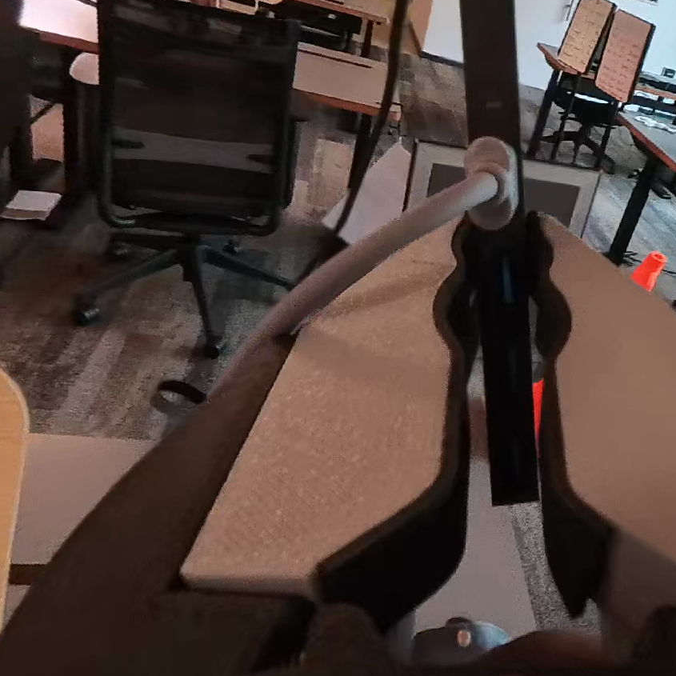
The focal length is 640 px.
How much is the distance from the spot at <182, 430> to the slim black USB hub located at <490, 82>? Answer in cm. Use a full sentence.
The Euclidean distance from the spot at <182, 430> to the slim black USB hub located at <490, 82> measures 8.1 centimetres.
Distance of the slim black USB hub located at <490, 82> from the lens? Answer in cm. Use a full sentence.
Measured from the camera, the slim black USB hub located at <490, 82> is 11.6 centimetres away.
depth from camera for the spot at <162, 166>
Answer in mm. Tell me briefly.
The spot at <162, 166> is at a depth of 1936 millimetres.
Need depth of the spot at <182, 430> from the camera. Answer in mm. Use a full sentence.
The range from the camera to the spot at <182, 430> is 89 millimetres.
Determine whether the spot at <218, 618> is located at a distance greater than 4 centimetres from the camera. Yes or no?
Yes
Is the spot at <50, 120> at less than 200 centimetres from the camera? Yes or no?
No
